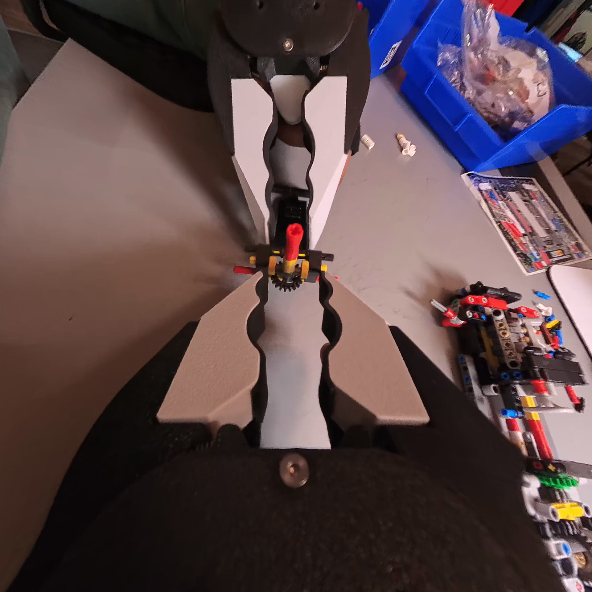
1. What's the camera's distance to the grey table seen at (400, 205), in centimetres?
Looks like 27.9 centimetres.
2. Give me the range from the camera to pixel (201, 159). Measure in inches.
8.4 inches, roughly.
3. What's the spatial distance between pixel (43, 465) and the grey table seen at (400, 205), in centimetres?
Somewhere around 33.7 centimetres.
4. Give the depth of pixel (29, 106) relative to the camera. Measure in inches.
Somewhere near 7.2 inches.
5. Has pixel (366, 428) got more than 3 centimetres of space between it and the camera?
Yes.
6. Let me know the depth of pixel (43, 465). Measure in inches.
That's 4.4 inches.
